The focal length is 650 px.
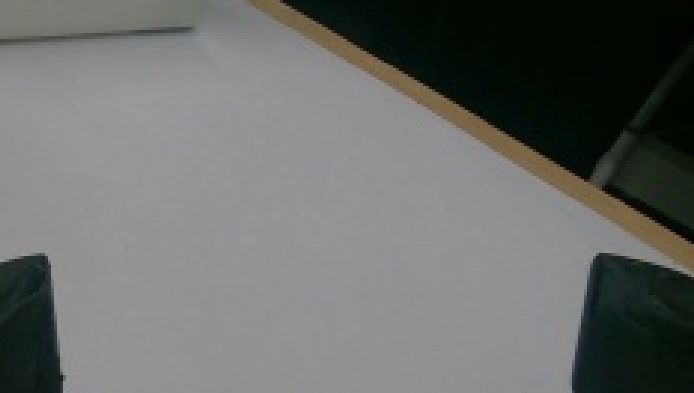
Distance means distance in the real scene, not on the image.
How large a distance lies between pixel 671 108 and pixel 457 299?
5.164 ft

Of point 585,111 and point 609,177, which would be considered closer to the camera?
point 609,177

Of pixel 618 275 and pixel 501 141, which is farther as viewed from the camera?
pixel 501 141

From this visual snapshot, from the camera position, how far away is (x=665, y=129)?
1.728m

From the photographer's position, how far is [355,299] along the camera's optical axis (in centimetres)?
27.9

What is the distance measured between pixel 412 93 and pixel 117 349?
16.32 inches

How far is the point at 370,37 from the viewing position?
1702 mm

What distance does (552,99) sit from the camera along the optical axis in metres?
1.993

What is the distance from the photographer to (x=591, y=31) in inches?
74.68

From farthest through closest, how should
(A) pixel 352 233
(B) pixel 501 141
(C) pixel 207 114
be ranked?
(B) pixel 501 141 > (C) pixel 207 114 > (A) pixel 352 233

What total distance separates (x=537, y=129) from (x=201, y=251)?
6.178 ft

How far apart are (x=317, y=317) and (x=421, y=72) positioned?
4.844ft

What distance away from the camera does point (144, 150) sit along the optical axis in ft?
1.032

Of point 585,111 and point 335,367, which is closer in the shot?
point 335,367

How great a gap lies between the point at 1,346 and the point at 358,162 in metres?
0.323

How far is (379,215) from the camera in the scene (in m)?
0.345

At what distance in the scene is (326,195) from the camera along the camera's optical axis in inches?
13.47

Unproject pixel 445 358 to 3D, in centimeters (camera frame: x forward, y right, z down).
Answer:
(26.9, 4.0, 6.7)

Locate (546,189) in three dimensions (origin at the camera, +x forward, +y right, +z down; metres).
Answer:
(0.452, 0.130, -0.004)

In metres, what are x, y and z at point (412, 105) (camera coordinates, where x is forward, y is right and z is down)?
(0.492, 0.046, -0.066)

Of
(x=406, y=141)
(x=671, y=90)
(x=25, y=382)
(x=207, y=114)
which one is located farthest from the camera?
(x=671, y=90)

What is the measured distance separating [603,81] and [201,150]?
5.876 feet

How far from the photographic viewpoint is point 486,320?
0.993 feet
